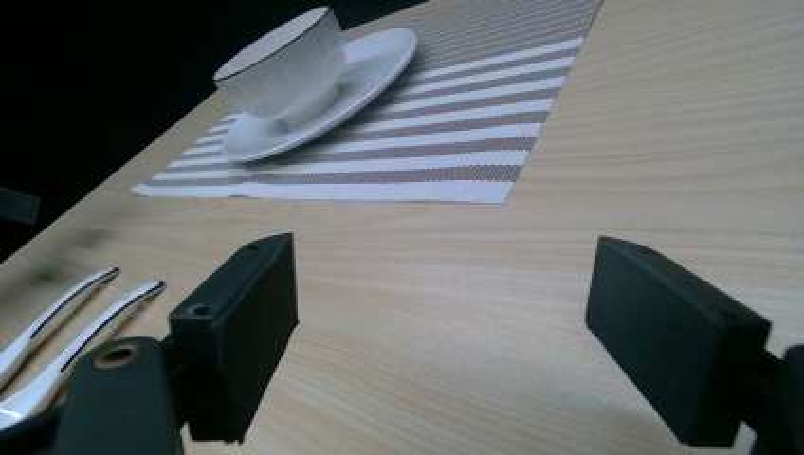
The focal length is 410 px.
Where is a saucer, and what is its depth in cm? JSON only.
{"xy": [258, 137], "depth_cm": 38.0}
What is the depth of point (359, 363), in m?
0.155
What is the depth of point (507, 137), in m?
0.217
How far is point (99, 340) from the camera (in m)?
0.254
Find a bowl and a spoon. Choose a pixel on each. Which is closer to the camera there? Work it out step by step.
Bowl: pixel (277, 80), depth: about 31.0 cm
Spoon: pixel (29, 402), depth: about 21.9 cm
Depths: 21.9 < 31.0
Closer to the camera: spoon
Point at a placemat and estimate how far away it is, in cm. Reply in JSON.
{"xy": [437, 145], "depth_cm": 24.3}
